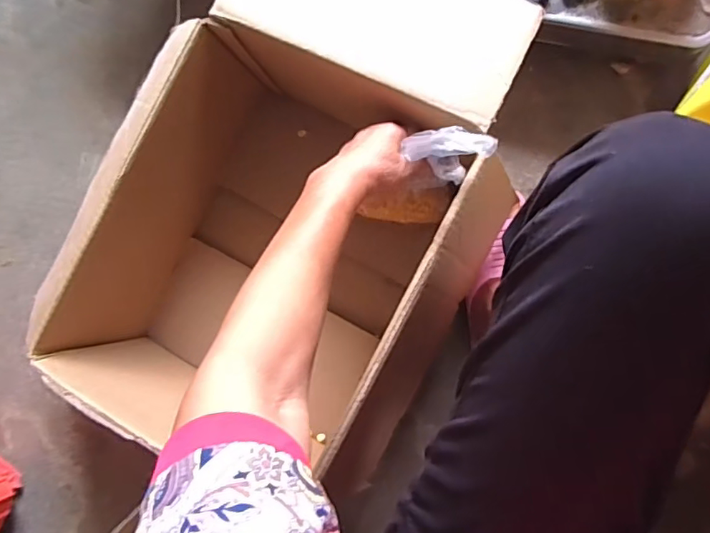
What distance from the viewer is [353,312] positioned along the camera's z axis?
68.1 centimetres

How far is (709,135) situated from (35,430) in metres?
0.838

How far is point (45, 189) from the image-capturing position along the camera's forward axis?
77.3 cm

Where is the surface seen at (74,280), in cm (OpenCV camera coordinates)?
(-28.4, 1.1, 55.4)

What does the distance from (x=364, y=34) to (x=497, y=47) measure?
126mm

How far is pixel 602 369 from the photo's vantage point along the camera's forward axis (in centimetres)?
26.8

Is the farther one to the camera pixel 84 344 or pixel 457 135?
pixel 84 344

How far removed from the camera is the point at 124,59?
76.4cm

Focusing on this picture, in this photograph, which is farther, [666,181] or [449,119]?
[449,119]

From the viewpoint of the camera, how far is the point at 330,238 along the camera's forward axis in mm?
397

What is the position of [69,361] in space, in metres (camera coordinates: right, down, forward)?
(-0.299, 0.096, 0.579)

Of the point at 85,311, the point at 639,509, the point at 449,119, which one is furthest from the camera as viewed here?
the point at 85,311

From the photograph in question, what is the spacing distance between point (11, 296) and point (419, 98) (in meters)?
0.647

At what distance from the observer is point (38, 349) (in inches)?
21.67

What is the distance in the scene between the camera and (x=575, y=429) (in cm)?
28.5

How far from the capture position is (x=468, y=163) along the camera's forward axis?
49.4 cm

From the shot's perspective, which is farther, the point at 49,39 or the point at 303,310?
the point at 49,39

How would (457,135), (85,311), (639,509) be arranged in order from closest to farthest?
(639,509), (457,135), (85,311)

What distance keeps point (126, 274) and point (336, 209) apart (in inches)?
13.05

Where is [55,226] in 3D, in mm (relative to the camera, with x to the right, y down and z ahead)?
(-425, -60, 770)

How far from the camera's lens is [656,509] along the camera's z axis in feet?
1.127

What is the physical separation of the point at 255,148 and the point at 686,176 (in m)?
0.544

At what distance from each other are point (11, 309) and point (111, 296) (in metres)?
0.265
